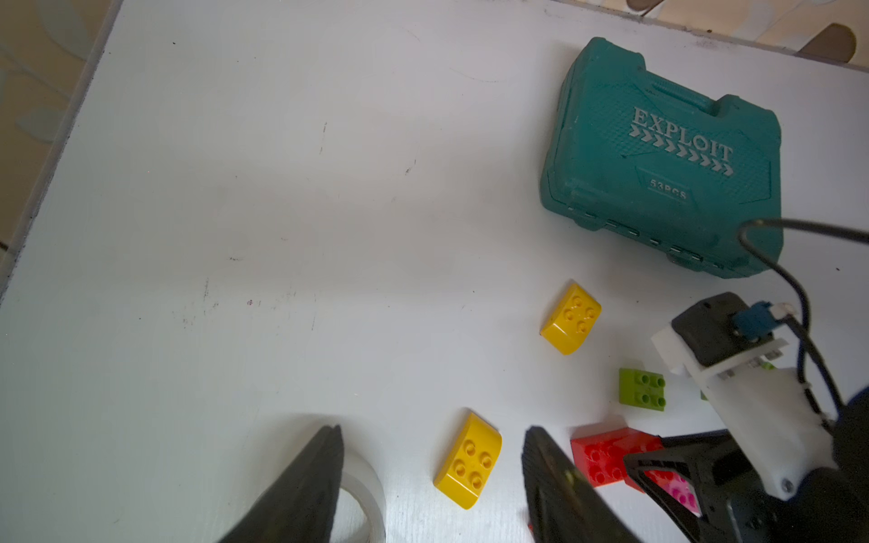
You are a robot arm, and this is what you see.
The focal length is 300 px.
In the end effector's frame, what displacement reaches the tape roll? Give it in centimeters. Return JSON. Count right and down and forward as positive. -> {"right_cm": -5.1, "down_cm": 13.0, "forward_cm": 6.4}
in gripper frame, up/down to the yellow brick near (463,476)? Give it in centimeters. Return JSON. Count down as positive. -> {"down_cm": 15.7}
gripper pushed 20 cm where it points... still short of the yellow brick near (463,476)? Return JSON. -> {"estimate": false}
How far left/right must the TCP travel to sit in line with the yellow brick near (463,476)? Give it in centimeters. Return JSON. Count right as positive. -> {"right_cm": 2.3}
